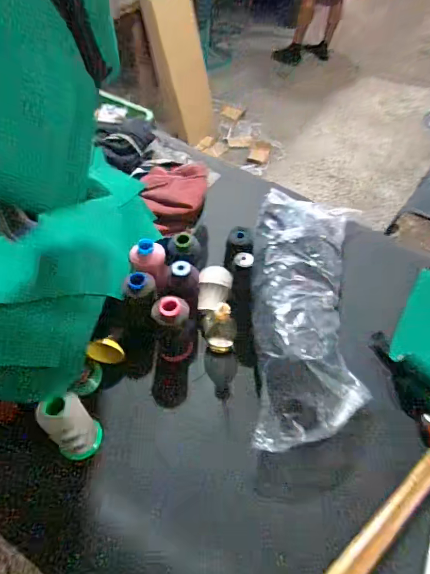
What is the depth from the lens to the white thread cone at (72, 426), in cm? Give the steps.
Opposite edges: (49, 399), (93, 455)
Real size parallel to the image plane ~ 9.6 cm
Apparent size = sqrt((93 - 49)**2 + (455 - 399)**2) = 71 px
Focal length ~ 410 px
Distance from the camera = focal length * real size / apparent size = 410 * 9.6 / 71 = 55.4 cm
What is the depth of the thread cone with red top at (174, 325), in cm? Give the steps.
Opposite edges: (168, 295), (175, 363)
Real size parallel to the image plane ~ 10.6 cm
Apparent size = sqrt((175 - 168)**2 + (363 - 295)**2) = 68 px
Distance from the camera = focal length * real size / apparent size = 410 * 10.6 / 68 = 63.9 cm
